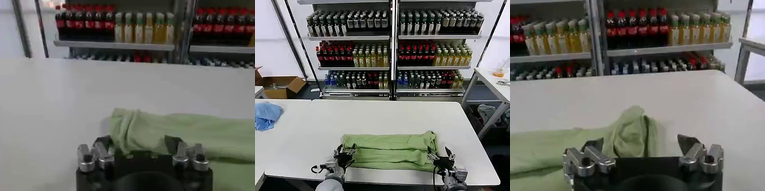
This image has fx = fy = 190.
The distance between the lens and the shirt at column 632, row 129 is 32.6 centimeters.
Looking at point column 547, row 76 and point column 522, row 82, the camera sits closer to point column 522, row 82.
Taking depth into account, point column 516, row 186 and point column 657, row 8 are 142.2 centimeters apart.
